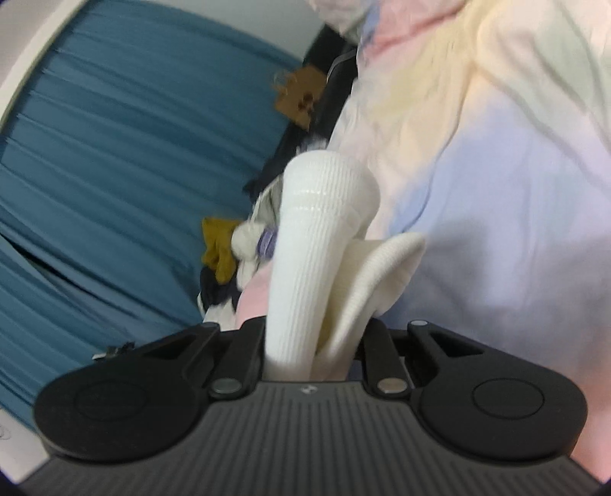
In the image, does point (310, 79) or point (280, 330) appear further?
point (310, 79)

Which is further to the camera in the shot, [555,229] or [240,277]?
[240,277]

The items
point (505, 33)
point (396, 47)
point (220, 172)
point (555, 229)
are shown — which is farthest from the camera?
point (220, 172)

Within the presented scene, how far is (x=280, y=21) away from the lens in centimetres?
112.9

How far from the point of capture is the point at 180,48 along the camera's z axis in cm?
115.8

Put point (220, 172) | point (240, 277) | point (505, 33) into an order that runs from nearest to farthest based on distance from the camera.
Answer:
point (505, 33) < point (240, 277) < point (220, 172)

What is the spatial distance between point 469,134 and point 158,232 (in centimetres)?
134.5

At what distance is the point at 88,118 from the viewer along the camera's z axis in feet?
3.371

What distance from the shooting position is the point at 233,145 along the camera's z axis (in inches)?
51.61

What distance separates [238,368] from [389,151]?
0.905ft

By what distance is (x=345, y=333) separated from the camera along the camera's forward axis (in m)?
0.084

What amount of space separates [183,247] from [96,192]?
1.800 feet

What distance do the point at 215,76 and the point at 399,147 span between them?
135.8 cm

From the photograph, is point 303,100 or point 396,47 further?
point 303,100

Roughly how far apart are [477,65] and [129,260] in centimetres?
146.3

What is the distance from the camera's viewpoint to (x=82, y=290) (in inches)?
43.16

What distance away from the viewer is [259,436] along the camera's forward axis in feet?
0.141

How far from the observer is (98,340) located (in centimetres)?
113.0

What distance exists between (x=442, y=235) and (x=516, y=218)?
2.40 inches

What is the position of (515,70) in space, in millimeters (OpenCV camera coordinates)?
(159, -130, 150)

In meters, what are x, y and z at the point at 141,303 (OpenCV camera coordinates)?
(-0.863, 0.336, 1.219)

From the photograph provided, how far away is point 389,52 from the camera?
15.63 inches

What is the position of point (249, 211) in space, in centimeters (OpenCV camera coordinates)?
(-30.9, -12.3, 136.1)
